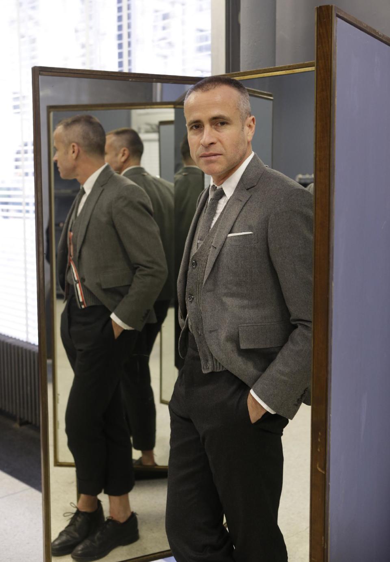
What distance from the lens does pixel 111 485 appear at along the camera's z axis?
2.51 meters

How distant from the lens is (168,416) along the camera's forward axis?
259 centimetres

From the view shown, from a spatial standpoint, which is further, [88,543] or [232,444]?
[88,543]

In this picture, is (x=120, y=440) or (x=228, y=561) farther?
(x=120, y=440)

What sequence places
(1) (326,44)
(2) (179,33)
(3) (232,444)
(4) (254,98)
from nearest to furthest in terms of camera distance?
1. (1) (326,44)
2. (3) (232,444)
3. (4) (254,98)
4. (2) (179,33)

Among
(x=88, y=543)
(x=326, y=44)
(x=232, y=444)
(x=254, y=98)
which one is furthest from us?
(x=88, y=543)

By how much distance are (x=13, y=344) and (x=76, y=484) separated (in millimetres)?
1843

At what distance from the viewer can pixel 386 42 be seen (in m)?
1.57

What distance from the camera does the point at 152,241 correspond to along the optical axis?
2449mm

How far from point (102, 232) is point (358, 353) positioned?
110cm

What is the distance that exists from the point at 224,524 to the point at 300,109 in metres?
1.35

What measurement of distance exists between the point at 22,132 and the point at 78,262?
1.87 m

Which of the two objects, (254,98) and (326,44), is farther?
(254,98)

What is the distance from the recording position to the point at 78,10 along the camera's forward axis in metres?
3.67

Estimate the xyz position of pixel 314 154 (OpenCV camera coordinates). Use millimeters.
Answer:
(246, -260, 1406)

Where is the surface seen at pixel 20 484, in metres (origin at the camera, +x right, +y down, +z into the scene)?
(-0.89, 1.04, 3.49)

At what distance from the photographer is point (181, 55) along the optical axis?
3.43 metres

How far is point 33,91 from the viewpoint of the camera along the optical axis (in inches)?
85.7

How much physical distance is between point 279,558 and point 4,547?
1.46 metres

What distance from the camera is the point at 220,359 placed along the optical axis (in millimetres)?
1769

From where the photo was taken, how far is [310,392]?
171 cm

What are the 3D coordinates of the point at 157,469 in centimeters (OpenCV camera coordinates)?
(-14, 71, 259)

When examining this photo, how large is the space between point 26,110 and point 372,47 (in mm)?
2776
